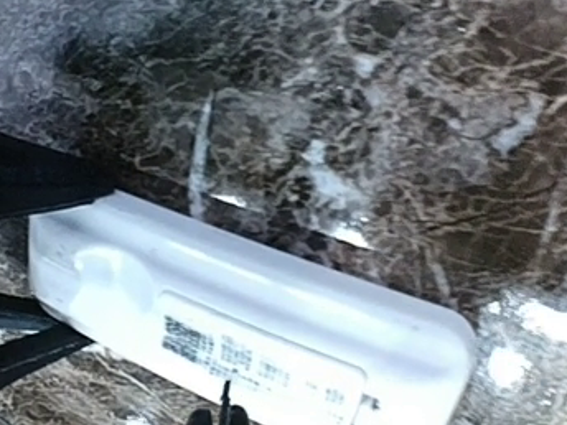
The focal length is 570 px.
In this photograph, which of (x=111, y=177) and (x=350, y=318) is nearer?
(x=350, y=318)

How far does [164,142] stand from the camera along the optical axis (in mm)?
152

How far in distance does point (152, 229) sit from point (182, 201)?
1.6cm

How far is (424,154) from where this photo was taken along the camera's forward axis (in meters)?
0.13

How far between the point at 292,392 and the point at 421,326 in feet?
0.11

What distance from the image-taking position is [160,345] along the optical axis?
14.5 centimetres

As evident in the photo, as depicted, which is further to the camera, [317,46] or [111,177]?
[111,177]

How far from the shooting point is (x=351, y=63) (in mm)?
126

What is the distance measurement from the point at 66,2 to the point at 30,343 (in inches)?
4.16

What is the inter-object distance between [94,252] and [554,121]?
0.12m

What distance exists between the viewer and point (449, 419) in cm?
13.3

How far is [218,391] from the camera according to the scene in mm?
141

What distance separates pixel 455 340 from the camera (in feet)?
0.42

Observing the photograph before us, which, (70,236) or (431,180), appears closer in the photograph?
(431,180)

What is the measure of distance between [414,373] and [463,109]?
6.0 cm

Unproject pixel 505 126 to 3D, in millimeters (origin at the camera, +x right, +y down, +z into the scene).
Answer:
(49, -18, 118)

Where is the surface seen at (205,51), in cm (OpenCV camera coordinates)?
(-2.0, -4.1, 13.9)

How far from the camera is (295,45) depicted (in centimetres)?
13.0

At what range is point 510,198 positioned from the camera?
12.2cm

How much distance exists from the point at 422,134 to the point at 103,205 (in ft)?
0.28

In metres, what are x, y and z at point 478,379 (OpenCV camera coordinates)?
(0.051, 0.044, 0.139)
